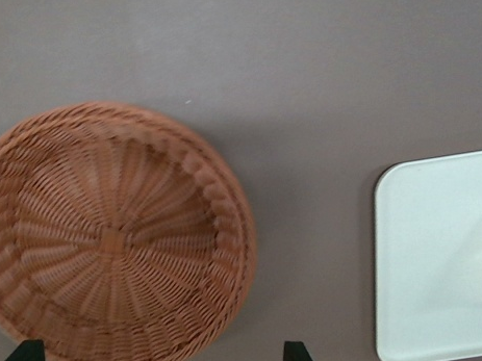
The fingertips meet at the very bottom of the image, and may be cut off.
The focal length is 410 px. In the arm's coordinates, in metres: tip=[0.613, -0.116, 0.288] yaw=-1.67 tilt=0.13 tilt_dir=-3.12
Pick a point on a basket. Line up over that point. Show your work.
Basket: pixel (107, 230)
Going straight down, the gripper lands at: (180, 193)
Offset right in the image ~ -0.079 m
Offset up in the image ~ -0.041 m
Image right, in the arm's axes = (cos(yaw), sin(yaw)) = (cos(-1.67), sin(-1.67)) = (-0.099, -0.995)
Image up, in the arm's axes = (-sin(yaw), cos(yaw)) = (0.995, -0.099)
Move = offset right * image right + offset up * image up = -0.079 * (-0.099, -0.995) + (-0.041) * (0.995, -0.099) = (-0.033, 0.083) m
New position = tip + move = (0.613, -0.116) + (-0.033, 0.083) = (0.580, -0.033) m
Length of the move = sqrt((-0.033)**2 + 0.083**2) = 0.089 m
Lined up to begin with (within 0.02 m)? 0.089 >= 0.02, so no
